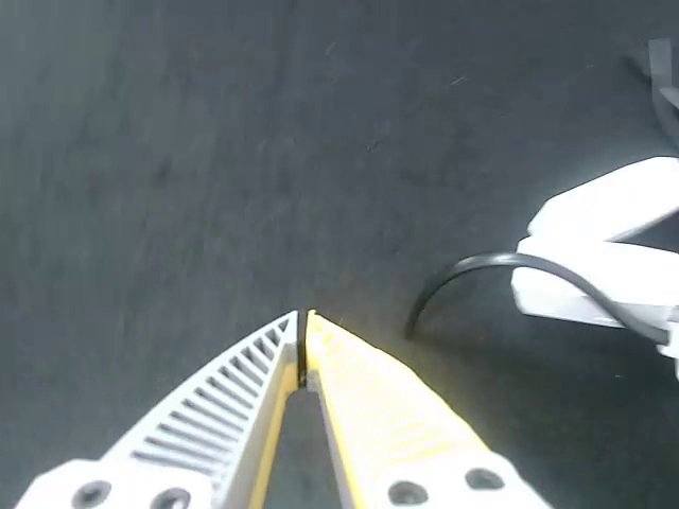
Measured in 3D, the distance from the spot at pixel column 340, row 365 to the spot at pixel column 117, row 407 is 0.133 m.
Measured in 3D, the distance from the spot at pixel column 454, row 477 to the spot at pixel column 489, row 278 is 0.132 m.
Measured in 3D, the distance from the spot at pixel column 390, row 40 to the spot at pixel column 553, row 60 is 0.079 m.
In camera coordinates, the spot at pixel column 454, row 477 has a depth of 0.073 m.
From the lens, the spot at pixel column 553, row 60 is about 0.232 m away.
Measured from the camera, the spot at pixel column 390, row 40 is 0.251 m away.
